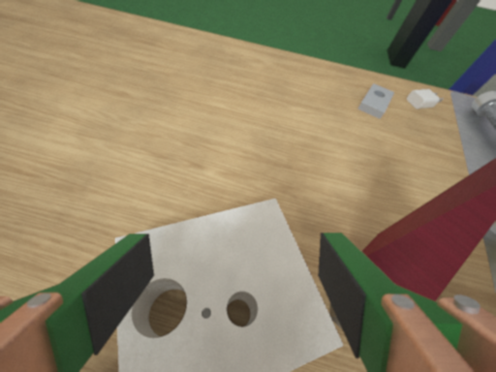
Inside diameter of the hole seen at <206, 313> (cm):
0.6
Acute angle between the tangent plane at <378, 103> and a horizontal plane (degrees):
1
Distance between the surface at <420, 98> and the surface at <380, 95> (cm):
5.6
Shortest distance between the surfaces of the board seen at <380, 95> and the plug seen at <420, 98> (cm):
2.8
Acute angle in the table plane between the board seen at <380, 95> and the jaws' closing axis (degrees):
57
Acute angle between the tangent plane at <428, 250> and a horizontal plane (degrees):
90
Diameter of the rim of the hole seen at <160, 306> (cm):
3.0
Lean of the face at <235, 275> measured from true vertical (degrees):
90
